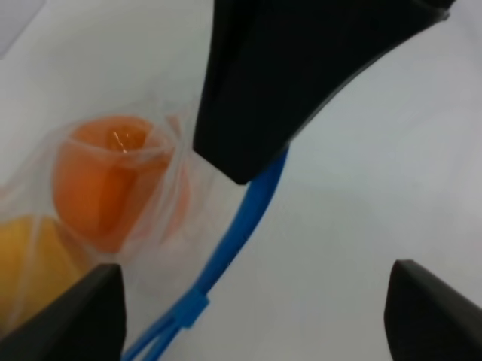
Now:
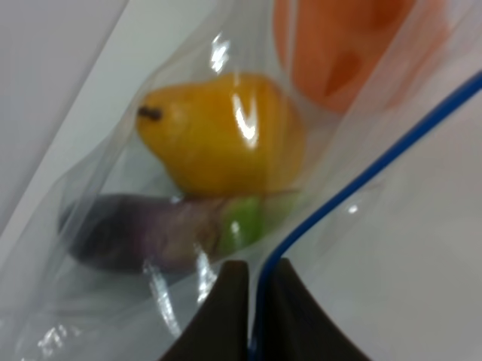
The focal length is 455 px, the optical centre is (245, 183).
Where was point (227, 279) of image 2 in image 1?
on the gripper
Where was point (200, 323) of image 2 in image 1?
on the gripper
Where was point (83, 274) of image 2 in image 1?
out of view
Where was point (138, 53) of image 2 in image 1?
out of view
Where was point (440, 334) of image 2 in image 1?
out of view
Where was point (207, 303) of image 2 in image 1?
on the gripper
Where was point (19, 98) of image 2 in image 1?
out of view
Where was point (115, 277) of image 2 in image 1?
out of view
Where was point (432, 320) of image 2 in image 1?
out of view
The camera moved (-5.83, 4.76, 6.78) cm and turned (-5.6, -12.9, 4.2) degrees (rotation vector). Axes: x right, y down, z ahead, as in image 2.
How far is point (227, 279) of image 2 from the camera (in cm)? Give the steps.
Match in image 1: it moves with the camera, so can't triangulate
Estimated depth ≈ 10.8 cm
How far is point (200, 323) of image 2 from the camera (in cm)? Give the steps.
Match in image 1: it moves with the camera, so can't triangulate
Estimated depth ≈ 9.0 cm
